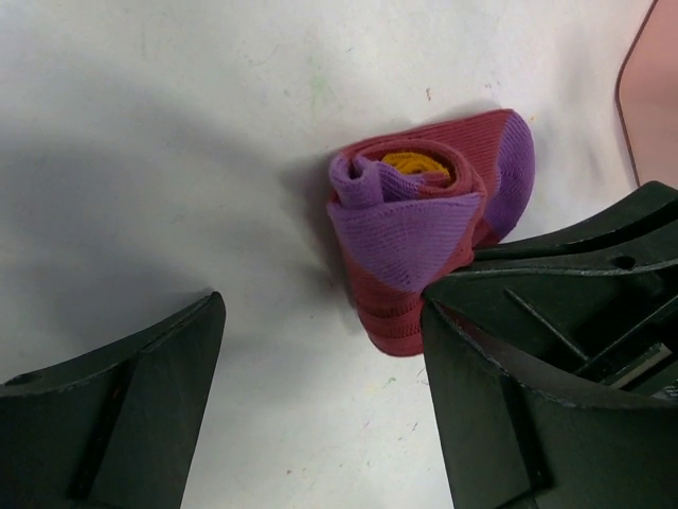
In camera coordinates, pixel (176, 54) has a depth of 11.6 cm.
Pixel (452, 261) sits 16.5 cm from the camera.
Comparing how far pixel (304, 111) and pixel (538, 463) are from the camera, the farther is pixel (304, 111).
The camera depth at pixel (280, 207) is 15.7 cm.
